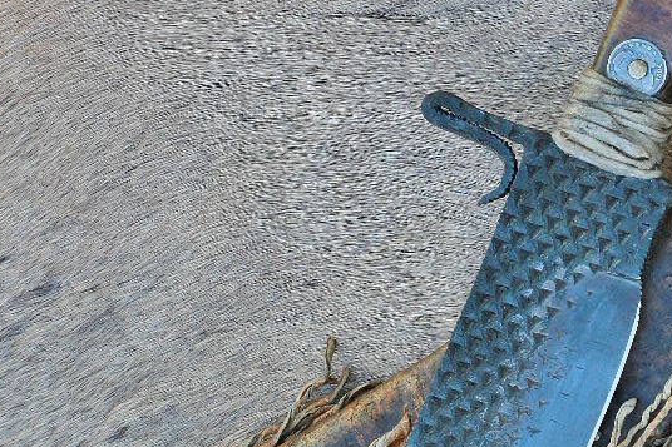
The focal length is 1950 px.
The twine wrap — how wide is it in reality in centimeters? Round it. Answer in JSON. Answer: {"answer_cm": 3}
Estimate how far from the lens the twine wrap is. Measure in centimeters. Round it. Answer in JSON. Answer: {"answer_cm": 49}
